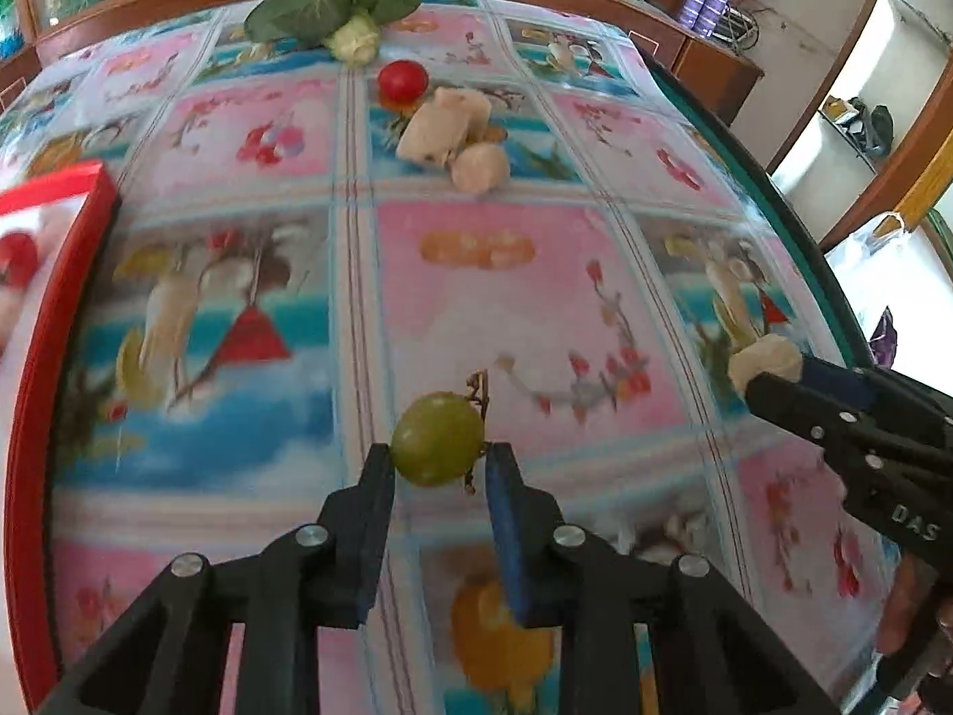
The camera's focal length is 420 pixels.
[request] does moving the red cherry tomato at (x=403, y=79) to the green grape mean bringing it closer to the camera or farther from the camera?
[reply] closer
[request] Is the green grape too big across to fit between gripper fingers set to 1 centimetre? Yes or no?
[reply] yes
